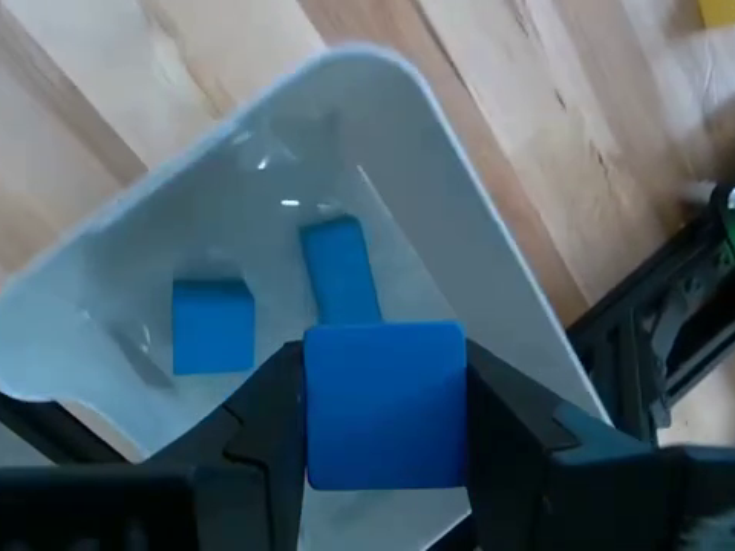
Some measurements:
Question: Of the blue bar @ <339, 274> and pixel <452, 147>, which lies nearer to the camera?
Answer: Pixel <452, 147>

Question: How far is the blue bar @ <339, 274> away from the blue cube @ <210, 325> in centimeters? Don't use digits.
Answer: Six centimetres

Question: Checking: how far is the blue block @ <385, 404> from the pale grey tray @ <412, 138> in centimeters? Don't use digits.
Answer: Ten centimetres

